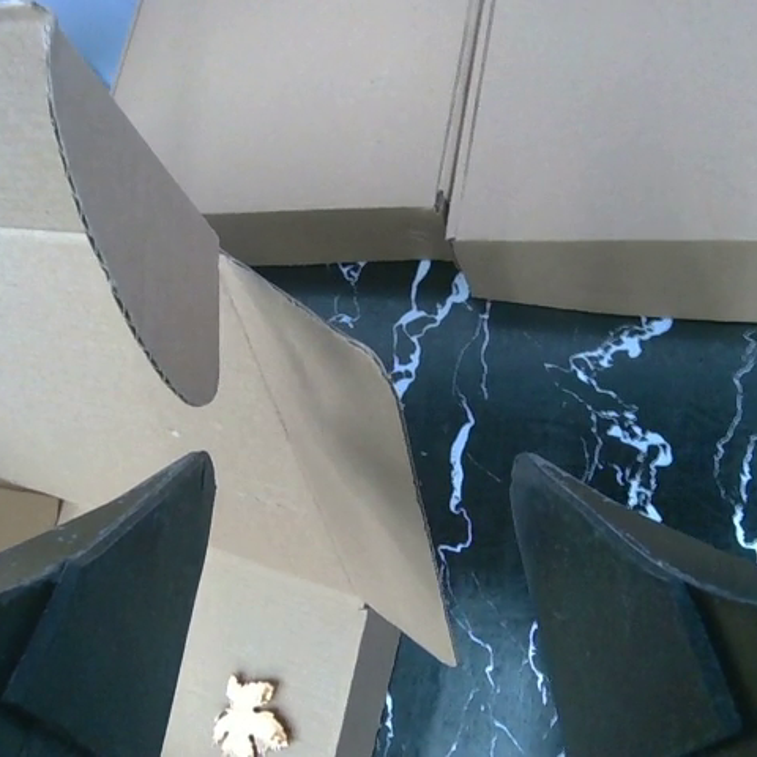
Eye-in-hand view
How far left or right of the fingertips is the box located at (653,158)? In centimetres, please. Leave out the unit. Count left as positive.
-13.1
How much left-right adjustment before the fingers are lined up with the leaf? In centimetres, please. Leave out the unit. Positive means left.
6.4
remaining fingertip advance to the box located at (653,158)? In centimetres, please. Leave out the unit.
17.4
